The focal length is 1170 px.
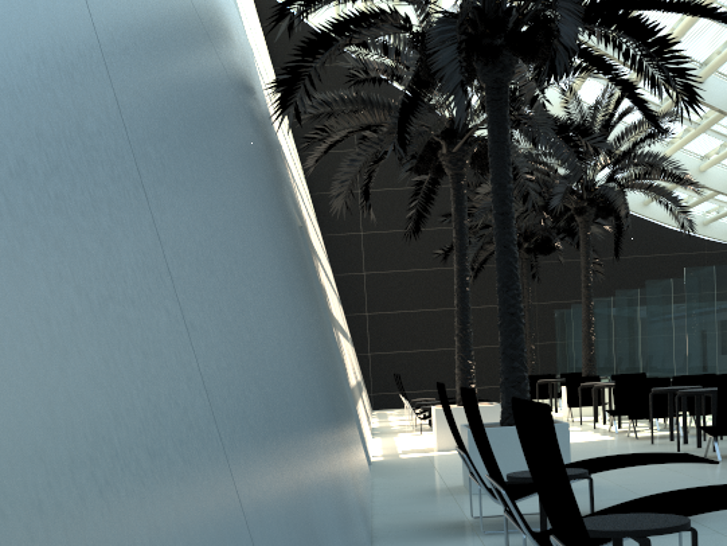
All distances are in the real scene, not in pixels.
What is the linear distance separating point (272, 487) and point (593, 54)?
34.2ft

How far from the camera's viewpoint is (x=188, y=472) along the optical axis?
209cm

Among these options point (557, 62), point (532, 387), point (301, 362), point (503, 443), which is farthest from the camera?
point (532, 387)

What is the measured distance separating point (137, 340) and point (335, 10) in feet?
111

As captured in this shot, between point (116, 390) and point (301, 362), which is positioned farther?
point (301, 362)

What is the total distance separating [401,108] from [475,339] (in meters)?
23.3

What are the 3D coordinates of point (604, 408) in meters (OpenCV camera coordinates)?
(4.43, 2.45, 21.44)

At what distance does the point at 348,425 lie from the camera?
11110mm

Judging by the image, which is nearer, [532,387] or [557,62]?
[557,62]

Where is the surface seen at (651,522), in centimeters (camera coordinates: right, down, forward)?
(131, 112, 522)

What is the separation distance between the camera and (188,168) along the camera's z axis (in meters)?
3.72

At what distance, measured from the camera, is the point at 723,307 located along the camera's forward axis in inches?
766

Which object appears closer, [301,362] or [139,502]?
[139,502]

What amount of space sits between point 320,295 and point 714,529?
847 cm

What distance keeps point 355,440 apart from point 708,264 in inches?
1072

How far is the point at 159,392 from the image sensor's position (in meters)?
2.06

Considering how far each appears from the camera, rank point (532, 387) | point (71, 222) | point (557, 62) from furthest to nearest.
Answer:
1. point (532, 387)
2. point (557, 62)
3. point (71, 222)

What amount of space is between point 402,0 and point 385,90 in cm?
2554

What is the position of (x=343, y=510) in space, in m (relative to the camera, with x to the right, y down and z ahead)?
(-0.11, 1.28, 6.29)

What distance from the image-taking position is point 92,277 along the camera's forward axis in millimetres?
1815

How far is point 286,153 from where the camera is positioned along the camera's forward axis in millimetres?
19827

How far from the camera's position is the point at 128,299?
6.73 ft

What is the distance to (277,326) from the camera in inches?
217
